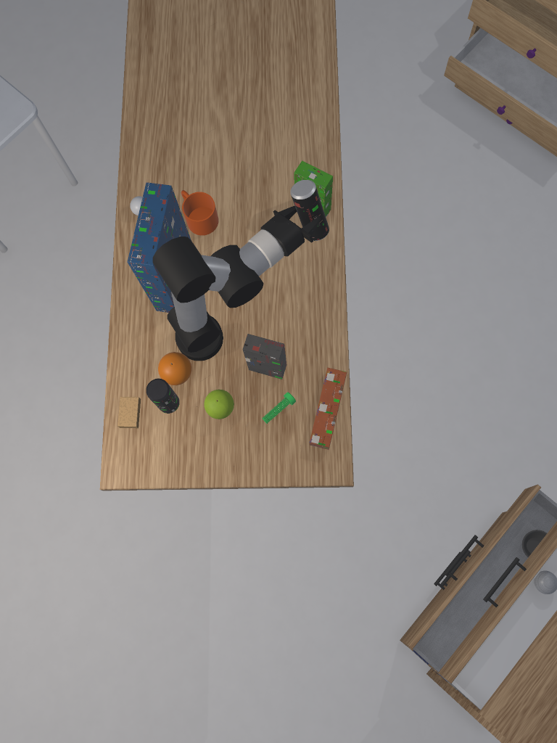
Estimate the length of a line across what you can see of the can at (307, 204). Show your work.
Physical size ≈ 13.7 cm
Edge pixels: (300, 180), (319, 240)
Size in the image = √((319 − 300)² + (240 − 180)²) = 63 px
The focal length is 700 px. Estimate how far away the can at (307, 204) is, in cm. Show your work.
Distance = focal length × physical size ÷ size in the image = 700 × 13.7 ÷ 63 = 152.2 cm
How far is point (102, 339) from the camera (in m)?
2.59
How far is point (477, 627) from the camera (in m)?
1.72
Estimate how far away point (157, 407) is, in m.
1.64
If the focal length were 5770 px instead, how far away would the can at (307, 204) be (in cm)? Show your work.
Distance = focal length × physical size ÷ size in the image = 5770 × 13.7 ÷ 63 = 1254.7 cm
